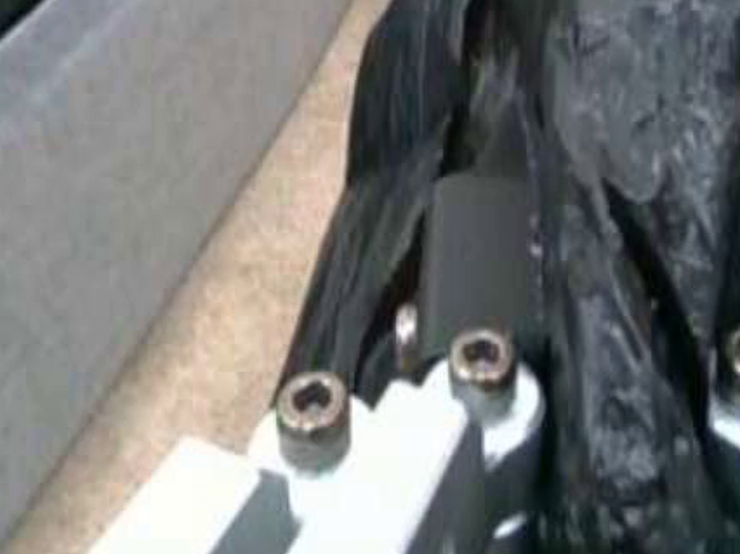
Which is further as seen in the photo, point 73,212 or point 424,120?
point 73,212

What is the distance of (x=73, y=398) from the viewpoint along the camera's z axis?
1.793ft

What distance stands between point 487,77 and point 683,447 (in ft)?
0.220

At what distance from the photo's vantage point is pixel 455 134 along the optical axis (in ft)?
0.483

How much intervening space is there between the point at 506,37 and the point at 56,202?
0.412 m

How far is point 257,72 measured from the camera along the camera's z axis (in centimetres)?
67.9

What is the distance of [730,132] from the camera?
0.325 feet

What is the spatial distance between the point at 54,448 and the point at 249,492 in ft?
1.598

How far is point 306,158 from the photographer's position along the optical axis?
0.708 metres

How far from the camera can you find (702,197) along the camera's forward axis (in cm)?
9.8

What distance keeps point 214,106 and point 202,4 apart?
0.059m

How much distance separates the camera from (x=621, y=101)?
10.3 cm

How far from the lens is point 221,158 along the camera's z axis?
2.123 ft

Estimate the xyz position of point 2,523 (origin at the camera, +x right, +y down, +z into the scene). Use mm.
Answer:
(-201, 101, 512)

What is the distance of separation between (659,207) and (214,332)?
528mm

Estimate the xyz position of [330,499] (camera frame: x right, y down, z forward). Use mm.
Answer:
(-3, 16, 84)

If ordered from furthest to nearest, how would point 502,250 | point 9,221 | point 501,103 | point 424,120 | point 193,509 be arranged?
1. point 9,221
2. point 424,120
3. point 501,103
4. point 502,250
5. point 193,509

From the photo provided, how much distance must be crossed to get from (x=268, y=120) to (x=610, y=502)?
0.631 m

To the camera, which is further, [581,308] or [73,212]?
[73,212]

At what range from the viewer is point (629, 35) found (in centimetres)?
10.5

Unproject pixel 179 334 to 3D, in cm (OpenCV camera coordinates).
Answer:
(-12.7, 2.8, 61.0)

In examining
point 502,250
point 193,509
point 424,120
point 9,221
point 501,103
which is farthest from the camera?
point 9,221

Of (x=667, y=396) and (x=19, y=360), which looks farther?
(x=19, y=360)
